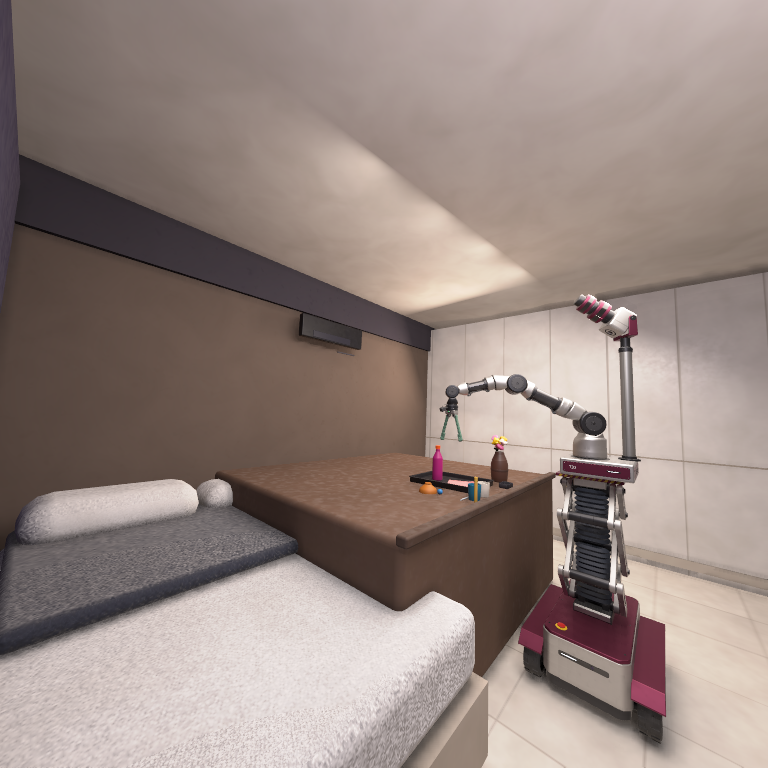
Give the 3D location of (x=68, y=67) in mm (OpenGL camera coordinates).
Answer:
(-1186, 1190, -1179)

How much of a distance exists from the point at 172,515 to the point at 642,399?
12.021ft

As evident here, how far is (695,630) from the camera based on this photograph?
185.4 centimetres

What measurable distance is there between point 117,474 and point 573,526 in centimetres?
261.2

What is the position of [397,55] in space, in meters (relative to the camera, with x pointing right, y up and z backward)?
(0.047, 1.149, -1.097)

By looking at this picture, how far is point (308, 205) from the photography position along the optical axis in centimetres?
191.7

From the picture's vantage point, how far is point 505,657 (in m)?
1.59

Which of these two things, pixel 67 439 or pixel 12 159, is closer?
pixel 12 159

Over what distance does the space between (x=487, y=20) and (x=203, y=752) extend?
1.99 metres

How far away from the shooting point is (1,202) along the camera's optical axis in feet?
3.81

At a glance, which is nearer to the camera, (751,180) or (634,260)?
(751,180)

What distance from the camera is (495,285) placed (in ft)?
9.73

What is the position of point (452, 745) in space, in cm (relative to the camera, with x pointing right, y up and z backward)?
(18.7, -98.5, -85.4)

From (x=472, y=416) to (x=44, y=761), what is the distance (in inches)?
147.79

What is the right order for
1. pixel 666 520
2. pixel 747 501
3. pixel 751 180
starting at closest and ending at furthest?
pixel 751 180 < pixel 747 501 < pixel 666 520

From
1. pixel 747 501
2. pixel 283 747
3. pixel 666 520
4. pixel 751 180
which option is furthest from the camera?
pixel 666 520

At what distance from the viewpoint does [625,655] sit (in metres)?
1.27

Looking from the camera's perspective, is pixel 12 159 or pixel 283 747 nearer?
pixel 283 747

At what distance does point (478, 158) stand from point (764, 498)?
10.314 feet

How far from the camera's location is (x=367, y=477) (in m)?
2.06

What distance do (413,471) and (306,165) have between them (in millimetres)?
2021

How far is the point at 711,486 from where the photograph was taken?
249.4cm

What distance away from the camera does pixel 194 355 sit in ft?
7.26
